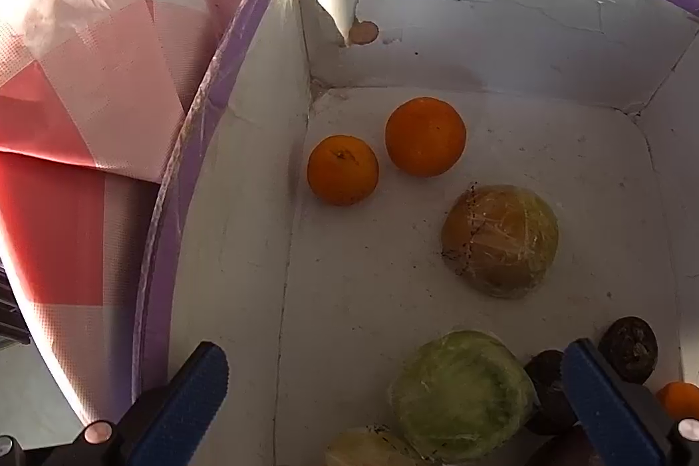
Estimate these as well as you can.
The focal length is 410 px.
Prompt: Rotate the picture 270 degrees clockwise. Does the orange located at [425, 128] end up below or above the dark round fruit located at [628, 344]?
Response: Below

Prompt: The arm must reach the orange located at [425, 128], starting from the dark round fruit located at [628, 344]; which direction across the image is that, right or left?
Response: Left

